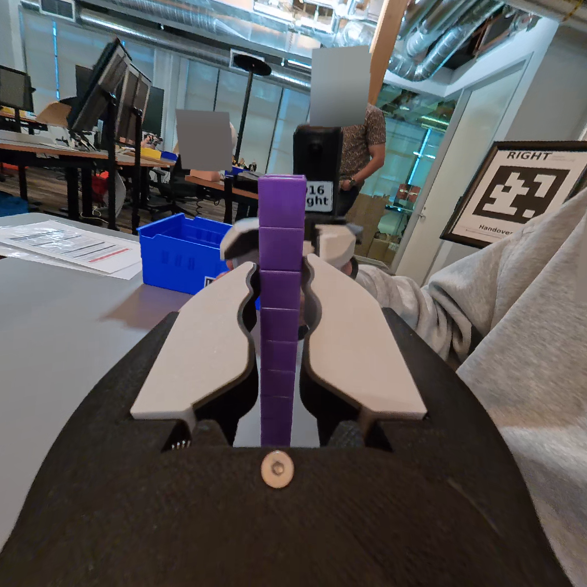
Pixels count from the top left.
[request] which one closer to camera, the point at [403, 26] or the point at [50, 158]?
[reply] The point at [50, 158].
[request] Now find how far the point at [530, 362] is from the point at [264, 208]. I need it in metres. Round it.
[reply] 0.3 metres.
[request] Depth estimate for the point at [264, 208], please. I need it in metres. Round it.
[reply] 0.1 metres.
[request] Is the distance from the camera to the point at [421, 222] smaller than the distance from the camera to the point at [457, 172]? Reply YES or NO.
[reply] NO.
[request] Camera distance of the point at [515, 58]? I need it in metres. Round it.
[reply] 2.5 metres.
[request] How far back from the lens is the point at [530, 362]? I need it in metres. Round it.
[reply] 0.3 metres.
